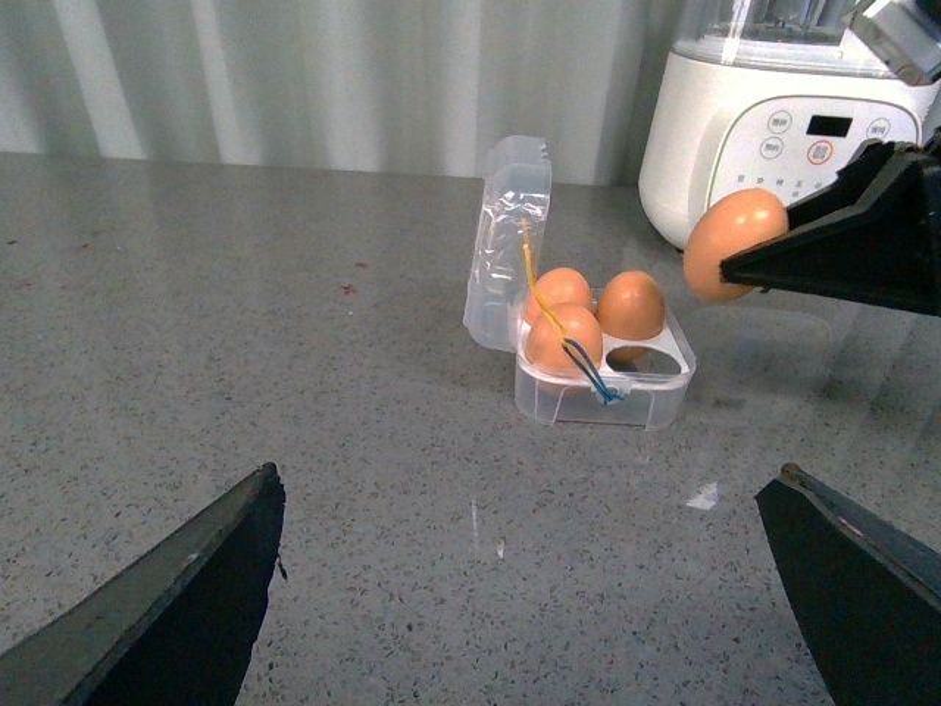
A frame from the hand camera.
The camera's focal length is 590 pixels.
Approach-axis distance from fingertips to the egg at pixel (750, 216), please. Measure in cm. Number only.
18.6

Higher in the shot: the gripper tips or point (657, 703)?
the gripper tips

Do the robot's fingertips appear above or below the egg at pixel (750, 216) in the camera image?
below

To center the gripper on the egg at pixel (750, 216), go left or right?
right

